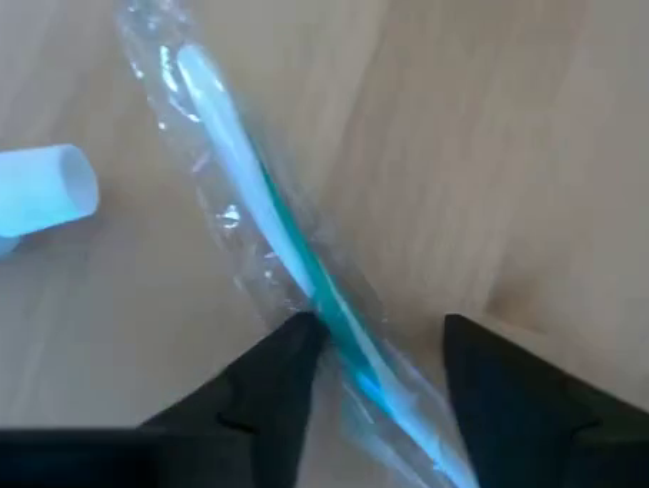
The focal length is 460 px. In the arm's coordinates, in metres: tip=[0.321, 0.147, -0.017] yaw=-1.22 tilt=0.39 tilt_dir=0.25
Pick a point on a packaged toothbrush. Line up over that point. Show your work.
Packaged toothbrush: at (292, 274)
Going straight down, the gripper lands at: (384, 334)
Offset right in the picture ~ -0.021 m
Offset up in the picture ~ 0.014 m
Picture right, in the arm's axes = (cos(yaw), sin(yaw)) = (cos(-1.22), sin(-1.22)) = (0.344, -0.939)
Picture up, in the arm's axes = (-sin(yaw), cos(yaw)) = (0.939, 0.344)
Move = offset right * picture right + offset up * picture up = -0.021 * (0.344, -0.939) + 0.014 * (0.939, 0.344) = (0.006, 0.025) m
Goal = tip + move = (0.321, 0.147) + (0.006, 0.025) = (0.327, 0.172) m
Distance to move = sqrt(0.006**2 + 0.025**2) = 0.026 m
Lined up before moving (within 0.02 m)? 0.026 >= 0.02, so no
